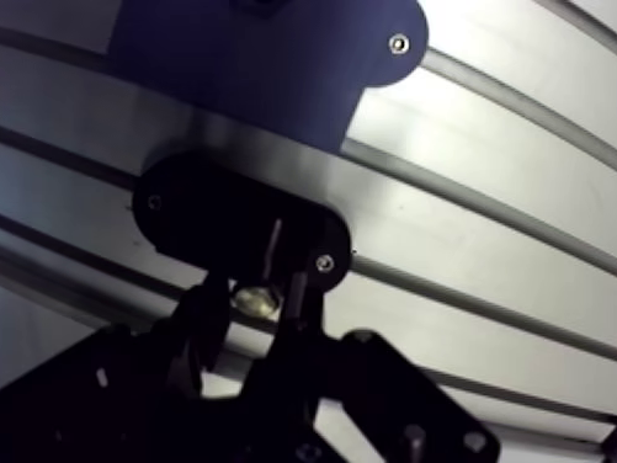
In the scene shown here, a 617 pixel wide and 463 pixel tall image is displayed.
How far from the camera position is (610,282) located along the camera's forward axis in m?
0.220

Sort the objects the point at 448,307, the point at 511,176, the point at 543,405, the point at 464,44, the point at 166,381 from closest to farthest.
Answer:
1. the point at 166,381
2. the point at 464,44
3. the point at 511,176
4. the point at 448,307
5. the point at 543,405

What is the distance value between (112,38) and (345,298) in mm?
160

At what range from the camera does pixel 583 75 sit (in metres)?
0.178

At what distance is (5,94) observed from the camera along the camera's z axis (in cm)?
19.5

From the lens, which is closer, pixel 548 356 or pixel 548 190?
pixel 548 190

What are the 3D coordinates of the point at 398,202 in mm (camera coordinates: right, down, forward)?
(40, -13, 209)

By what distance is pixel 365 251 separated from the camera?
8.63 inches

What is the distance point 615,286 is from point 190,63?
0.238 meters

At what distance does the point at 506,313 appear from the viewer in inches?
9.34

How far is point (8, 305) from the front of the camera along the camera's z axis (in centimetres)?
23.0

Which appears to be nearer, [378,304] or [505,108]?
[505,108]

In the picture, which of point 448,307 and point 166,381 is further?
point 448,307

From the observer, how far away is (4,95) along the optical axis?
0.642ft

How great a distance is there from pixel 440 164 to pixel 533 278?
3.20 inches

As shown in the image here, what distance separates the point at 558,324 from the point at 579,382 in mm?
56

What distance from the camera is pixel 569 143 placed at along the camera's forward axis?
0.192m

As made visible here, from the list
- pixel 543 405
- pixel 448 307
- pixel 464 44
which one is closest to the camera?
pixel 464 44

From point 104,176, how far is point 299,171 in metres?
0.097

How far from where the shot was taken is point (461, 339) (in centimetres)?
23.8

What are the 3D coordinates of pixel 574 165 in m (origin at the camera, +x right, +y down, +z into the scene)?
(0.125, -0.032, 0.196)

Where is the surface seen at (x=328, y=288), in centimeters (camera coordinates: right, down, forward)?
(0.9, 2.6, 21.5)

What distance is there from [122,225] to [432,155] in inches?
5.93
